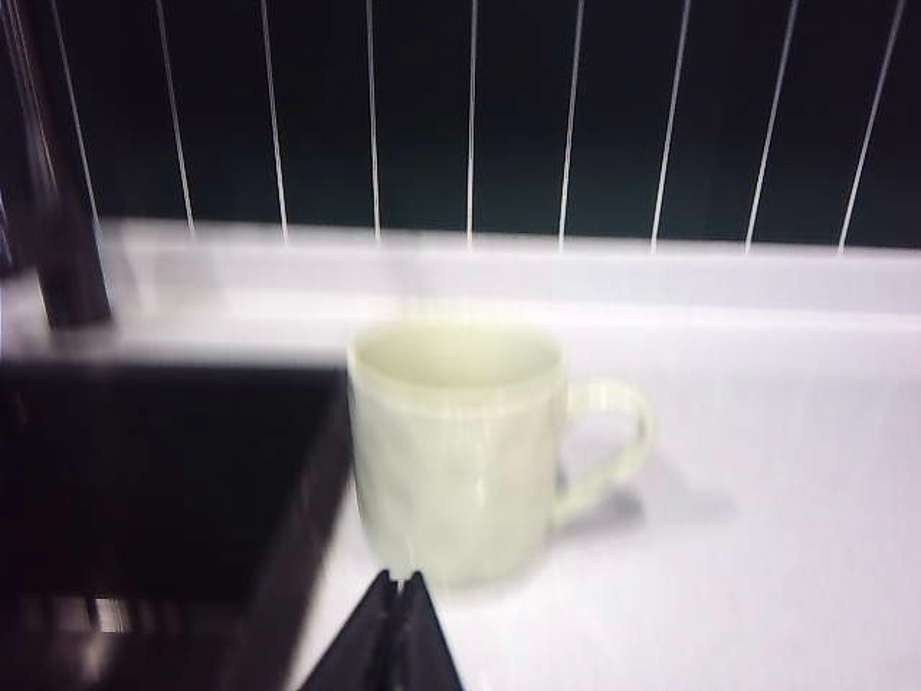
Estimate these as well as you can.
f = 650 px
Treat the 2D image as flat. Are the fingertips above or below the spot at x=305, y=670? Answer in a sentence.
In the 2D image, the fingertips are above the spot at x=305, y=670.
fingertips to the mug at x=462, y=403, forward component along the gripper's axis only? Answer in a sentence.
The approach depth from the fingertips to the mug at x=462, y=403 is about 12.8 cm.
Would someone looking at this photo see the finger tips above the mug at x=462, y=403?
No.
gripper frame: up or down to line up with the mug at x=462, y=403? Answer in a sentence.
To aim directly at the mug at x=462, y=403, the end effector must shift, in its own frame, down.
